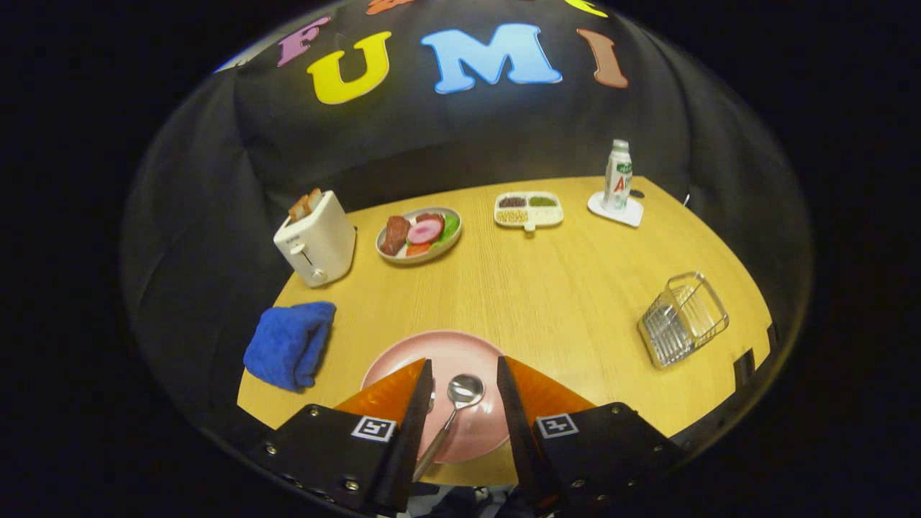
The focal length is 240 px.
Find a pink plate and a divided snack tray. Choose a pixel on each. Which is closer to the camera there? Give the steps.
Pink plate: pixel (439, 352), depth ≈ 29.8 cm
Divided snack tray: pixel (527, 209), depth ≈ 53.4 cm
Comparison: 29.8 < 53.4
Closer: pink plate
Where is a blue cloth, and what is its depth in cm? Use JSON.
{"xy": [290, 344], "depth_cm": 27.8}
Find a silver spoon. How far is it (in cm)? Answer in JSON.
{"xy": [460, 401], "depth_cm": 23.7}
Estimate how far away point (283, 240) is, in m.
0.363
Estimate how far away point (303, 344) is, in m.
0.290
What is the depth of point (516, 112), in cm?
51.3
